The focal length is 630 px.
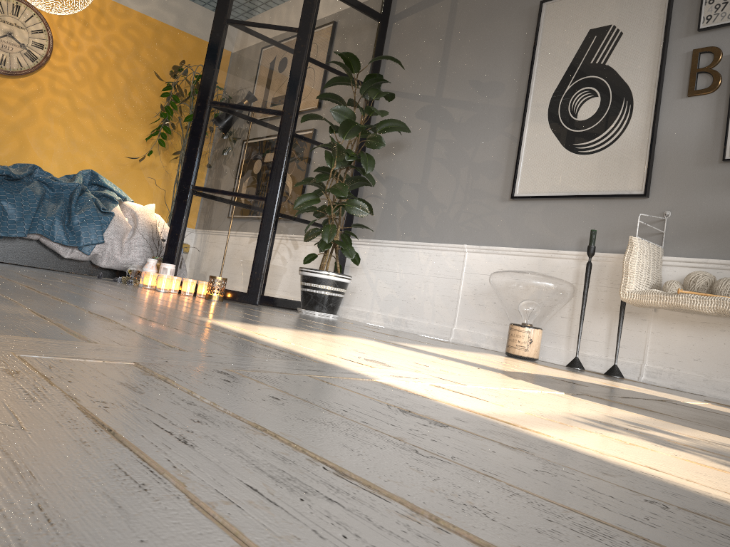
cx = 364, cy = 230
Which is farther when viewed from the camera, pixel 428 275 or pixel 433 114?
pixel 433 114

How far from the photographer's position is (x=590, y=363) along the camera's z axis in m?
3.14

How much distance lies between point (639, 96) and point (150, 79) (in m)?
4.94

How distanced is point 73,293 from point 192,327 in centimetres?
71

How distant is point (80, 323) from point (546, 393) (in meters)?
1.10

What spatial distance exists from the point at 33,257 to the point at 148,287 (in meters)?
0.82

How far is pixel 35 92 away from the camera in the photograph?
5798mm

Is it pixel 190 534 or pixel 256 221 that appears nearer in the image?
pixel 190 534

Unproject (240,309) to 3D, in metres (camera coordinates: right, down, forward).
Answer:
(-0.62, 0.40, 3.15)

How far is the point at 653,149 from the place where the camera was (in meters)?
3.11

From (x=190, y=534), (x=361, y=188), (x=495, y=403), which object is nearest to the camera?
(x=190, y=534)

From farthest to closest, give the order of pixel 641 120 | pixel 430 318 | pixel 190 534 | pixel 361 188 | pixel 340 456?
pixel 361 188 > pixel 430 318 > pixel 641 120 > pixel 340 456 > pixel 190 534

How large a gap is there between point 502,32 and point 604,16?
73 cm

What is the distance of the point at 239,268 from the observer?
386 centimetres

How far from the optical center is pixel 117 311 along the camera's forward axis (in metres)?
1.75

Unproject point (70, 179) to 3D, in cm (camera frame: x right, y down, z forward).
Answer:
(-212, -36, 453)

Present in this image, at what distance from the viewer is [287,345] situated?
1631 millimetres

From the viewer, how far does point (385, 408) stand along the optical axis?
3.01 feet

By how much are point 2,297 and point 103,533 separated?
4.81 ft

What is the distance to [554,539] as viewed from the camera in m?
0.46

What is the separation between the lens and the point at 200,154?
3.97 m

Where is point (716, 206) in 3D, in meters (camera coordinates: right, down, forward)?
(1.59, -0.11, 2.86)

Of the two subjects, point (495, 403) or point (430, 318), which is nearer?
point (495, 403)
